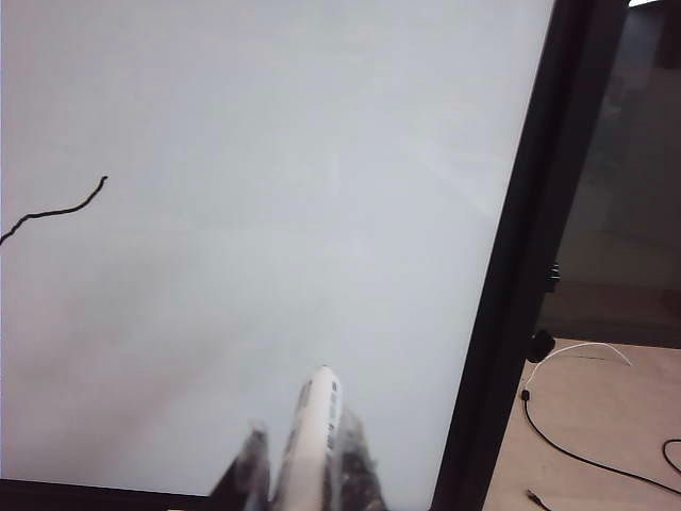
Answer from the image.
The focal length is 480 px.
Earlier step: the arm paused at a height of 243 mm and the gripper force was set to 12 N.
Give the depth of the pen near (311, 437) relative to the camera. Answer in centimeters. Answer in JSON. Answer: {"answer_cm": 10}
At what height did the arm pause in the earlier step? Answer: The arm paused at a height of 243 mm.
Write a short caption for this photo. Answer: A gripper holds a white marker-like object in front of a white panel with a black frame.
Depth to point (150, 449), please. Answer in centimeters. Answer in JSON. Answer: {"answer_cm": 36}
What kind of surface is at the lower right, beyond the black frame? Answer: A light tan surface
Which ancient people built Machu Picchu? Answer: The Inca
Compute the depth of point (570, 227) in camera coordinates. Answer in centimeters. Answer in JSON. Answer: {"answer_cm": 196}
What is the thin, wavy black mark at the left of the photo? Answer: A drawn line
How far off is point (177, 478) from whoever took this picture in centimeters? Answer in JSON. Answer: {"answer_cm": 37}
